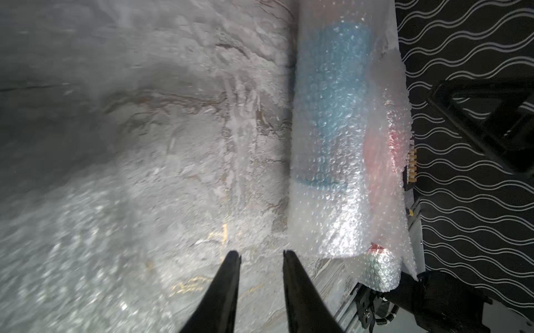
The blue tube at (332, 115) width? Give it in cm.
8.2 cm
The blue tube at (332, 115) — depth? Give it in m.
0.207 m
